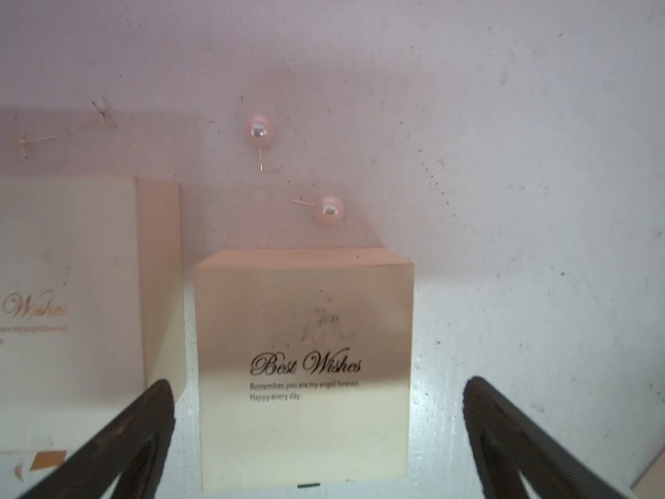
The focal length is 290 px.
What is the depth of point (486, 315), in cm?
14.6
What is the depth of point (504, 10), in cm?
13.3
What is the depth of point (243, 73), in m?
0.130
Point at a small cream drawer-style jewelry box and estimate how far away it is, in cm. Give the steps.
Pixel: (304, 337)
Edge pixels: (199, 371), (411, 365)
Span in the image = sqrt((411 - 199)**2 + (371 - 365)**2) = 212 px
Real span ~ 8.0 cm
Depth = focal length * real span / span in the image = 290 * 8.0 / 212 = 10.9 cm
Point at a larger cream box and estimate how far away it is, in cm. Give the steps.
Pixel: (15, 292)
Edge pixels: (19, 178), (19, 450)
Span in the image = 450 - 178 = 272 px
Real span ~ 9.0 cm
Depth = focal length * real span / span in the image = 290 * 9.0 / 272 = 9.6 cm
